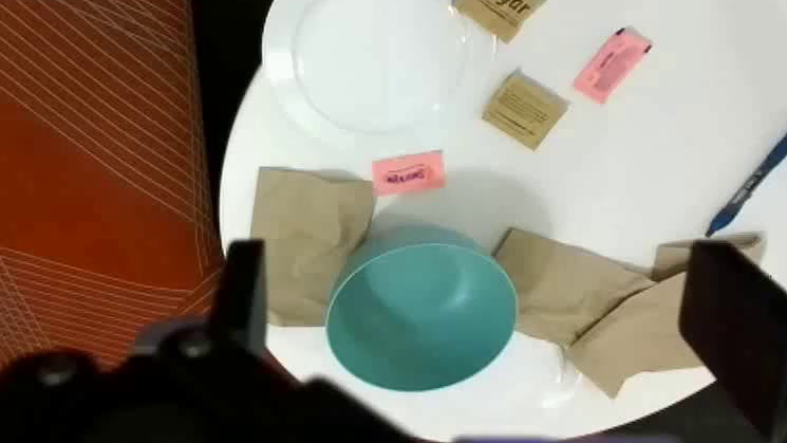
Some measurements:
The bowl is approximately 16 centimetres in width.
